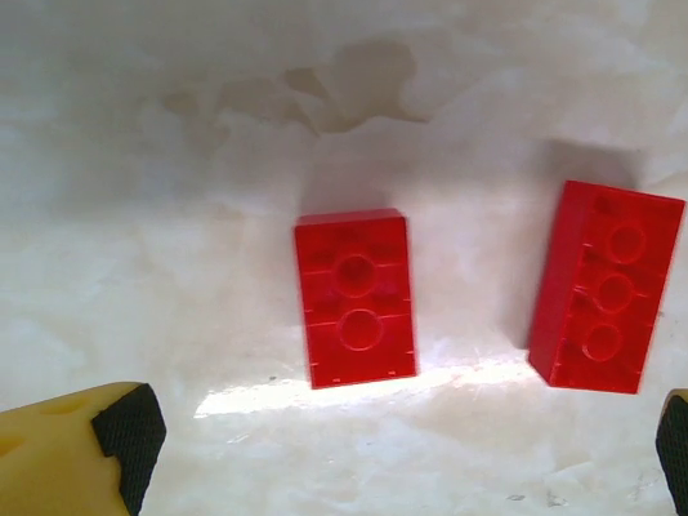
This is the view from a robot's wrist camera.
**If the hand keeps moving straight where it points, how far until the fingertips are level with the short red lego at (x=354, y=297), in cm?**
5.1 centimeters.

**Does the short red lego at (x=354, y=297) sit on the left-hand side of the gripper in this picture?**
Yes.

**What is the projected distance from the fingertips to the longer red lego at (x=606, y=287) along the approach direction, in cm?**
6.3 centimeters.

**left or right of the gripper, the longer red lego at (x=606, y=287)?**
Right.

